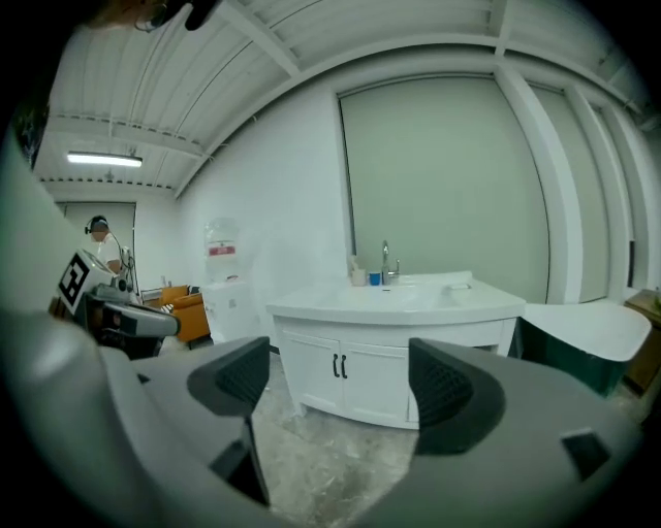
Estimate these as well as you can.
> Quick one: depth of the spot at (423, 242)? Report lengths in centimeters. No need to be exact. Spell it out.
ninety-three centimetres
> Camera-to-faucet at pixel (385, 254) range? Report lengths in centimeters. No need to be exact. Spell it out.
eighty-five centimetres
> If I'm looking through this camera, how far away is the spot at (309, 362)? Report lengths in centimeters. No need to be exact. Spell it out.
sixty-four centimetres
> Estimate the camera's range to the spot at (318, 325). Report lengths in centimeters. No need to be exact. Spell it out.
fifty-nine centimetres
